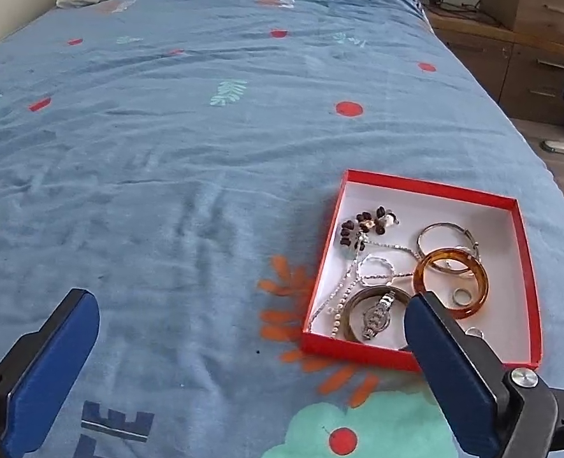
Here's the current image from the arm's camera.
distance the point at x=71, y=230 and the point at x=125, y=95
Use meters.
Approximately 0.316m.

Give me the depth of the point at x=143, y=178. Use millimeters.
Somewhere near 458mm.

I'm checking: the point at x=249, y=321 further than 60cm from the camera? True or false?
False

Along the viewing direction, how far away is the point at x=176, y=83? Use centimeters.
64.8cm from the camera.

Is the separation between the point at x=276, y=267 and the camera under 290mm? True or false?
False

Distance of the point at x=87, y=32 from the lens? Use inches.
I'd estimate 36.1in.

